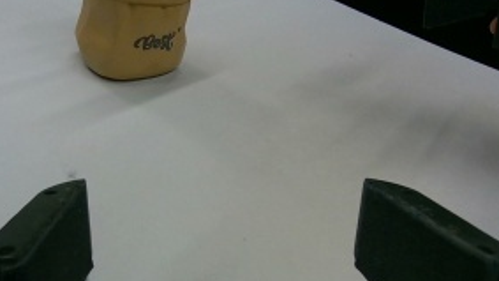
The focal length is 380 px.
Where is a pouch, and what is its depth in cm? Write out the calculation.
Position in the image: (136, 23)
Opposite edges: (78, 22), (186, 22)
Span in pixels = 186 − 78 = 108 px
Real span ≈ 7.8 cm
Depth = focal length × real span / span in pixels = 380 × 7.8 / 108 = 27.4 cm
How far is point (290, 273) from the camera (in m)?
0.191
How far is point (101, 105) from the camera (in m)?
0.264
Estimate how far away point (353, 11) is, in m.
0.530
